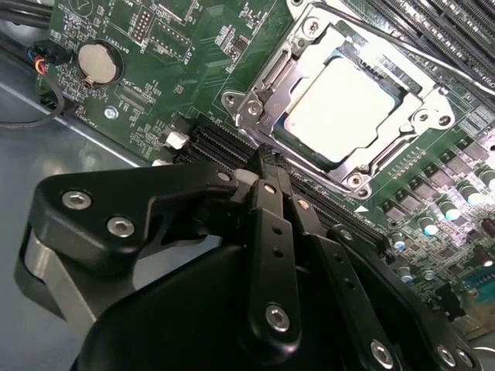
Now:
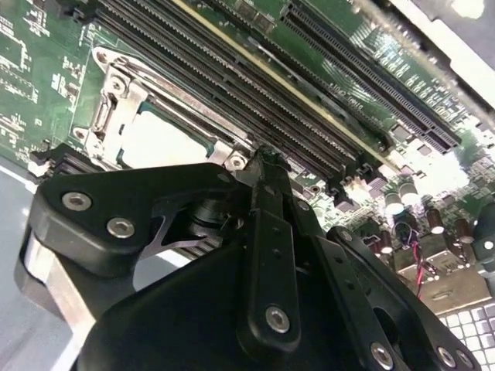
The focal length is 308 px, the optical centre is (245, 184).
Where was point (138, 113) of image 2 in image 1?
[324, 63]
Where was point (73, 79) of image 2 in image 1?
[246, 30]
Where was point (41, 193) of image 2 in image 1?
on the gripper
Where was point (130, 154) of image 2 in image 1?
[296, 117]
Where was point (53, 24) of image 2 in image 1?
out of view
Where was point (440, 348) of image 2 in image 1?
on the gripper
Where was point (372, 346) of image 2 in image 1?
on the gripper
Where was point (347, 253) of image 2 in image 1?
on the gripper
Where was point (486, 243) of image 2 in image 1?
out of view
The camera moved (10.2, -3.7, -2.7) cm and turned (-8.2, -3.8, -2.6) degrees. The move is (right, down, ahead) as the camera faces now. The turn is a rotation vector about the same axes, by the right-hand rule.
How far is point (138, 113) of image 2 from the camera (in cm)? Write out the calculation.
Same point in image 1: (324, 63)
Lens distortion: small
Without the rotation = (324, 63) rotated by (8.2, 3.8, 2.6) degrees = (360, 10)
Disparity in x = 360 - 138 = 222 px
Pixels from centre = 360 - 245 = 115 px
Depth = (focal length * move right - pixels from centre * move ahead) / disparity = (308 * 10.2 - 115 * (-2.7)) / 222 = (3141.6 - (-310.5)) / 222 = 3452.1 / 222 = 15.5 cm
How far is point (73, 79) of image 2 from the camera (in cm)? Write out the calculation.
Same point in image 1: (246, 30)
Lens distortion: small
Without the rotation = (246, 30) rotated by (8.2, 3.8, 2.6) degrees = (276, -30)
Disparity in x = 276 - 73 = 203 px
Pixels from centre = 276 - 245 = 31 px
Depth = (focal length * move right - pixels from centre * move ahead) / disparity = (308 * 10.2 - 31 * (-2.7)) / 203 = (3141.6 - (-83.7)) / 203 = 3225.3 / 203 = 15.9 cm
